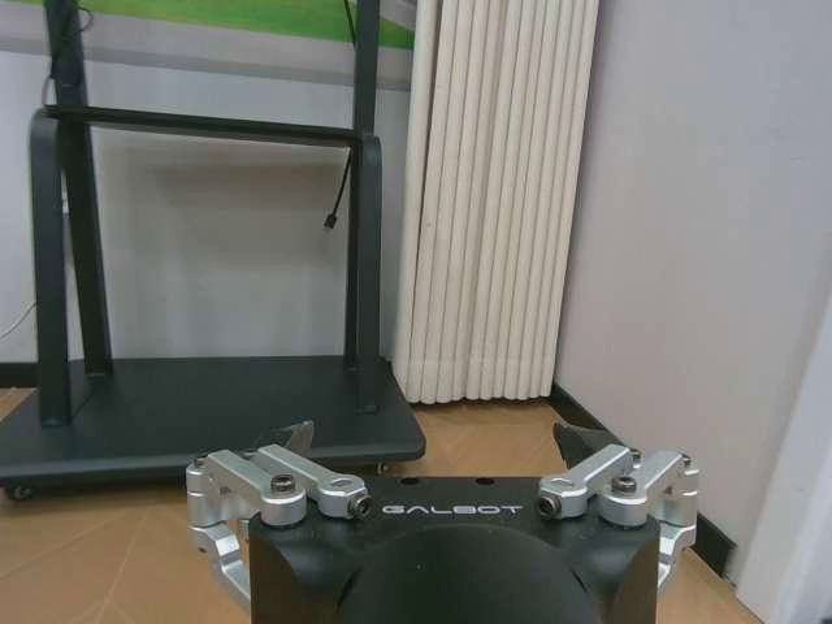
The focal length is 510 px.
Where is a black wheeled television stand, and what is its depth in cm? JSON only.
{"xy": [105, 419], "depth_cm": 86.5}
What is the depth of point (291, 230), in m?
1.142
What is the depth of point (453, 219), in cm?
105.1
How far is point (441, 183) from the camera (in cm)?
102.9
